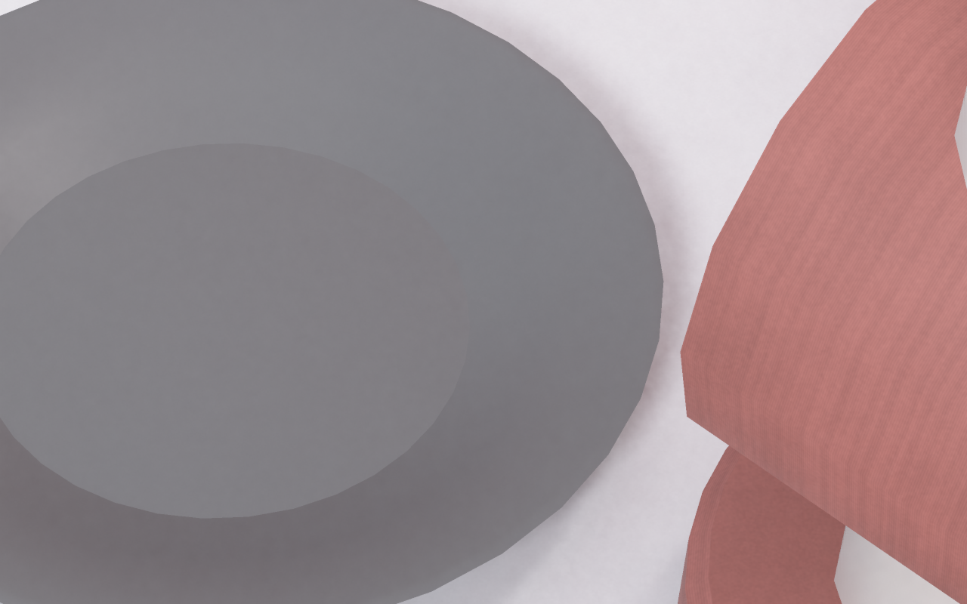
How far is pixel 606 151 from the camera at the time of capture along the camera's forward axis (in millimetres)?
563

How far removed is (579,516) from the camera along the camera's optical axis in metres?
0.52

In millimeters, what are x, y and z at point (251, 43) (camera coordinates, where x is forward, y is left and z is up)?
(592, 54, 61)

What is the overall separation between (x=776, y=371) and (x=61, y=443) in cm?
18.2

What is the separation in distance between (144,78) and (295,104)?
0.116 ft

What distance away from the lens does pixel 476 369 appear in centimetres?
54.1

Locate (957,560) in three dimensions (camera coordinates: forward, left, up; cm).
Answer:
(40.1, -7.5, -4.1)

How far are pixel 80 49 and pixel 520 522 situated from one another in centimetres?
16.9

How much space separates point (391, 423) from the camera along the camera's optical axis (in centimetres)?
53.2

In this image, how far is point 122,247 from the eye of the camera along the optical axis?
0.56 metres

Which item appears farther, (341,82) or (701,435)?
(341,82)

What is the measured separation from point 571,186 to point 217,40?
0.09 meters

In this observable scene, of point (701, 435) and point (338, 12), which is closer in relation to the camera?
point (701, 435)

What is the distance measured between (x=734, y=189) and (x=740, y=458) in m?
0.11

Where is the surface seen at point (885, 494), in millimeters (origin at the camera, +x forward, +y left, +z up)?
(401, -64, -31)

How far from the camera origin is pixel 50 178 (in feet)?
1.88

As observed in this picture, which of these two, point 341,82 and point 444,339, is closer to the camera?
point 444,339

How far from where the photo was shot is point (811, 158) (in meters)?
0.39

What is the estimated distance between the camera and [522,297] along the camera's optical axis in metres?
0.55

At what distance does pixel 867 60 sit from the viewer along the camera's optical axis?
15.59 inches
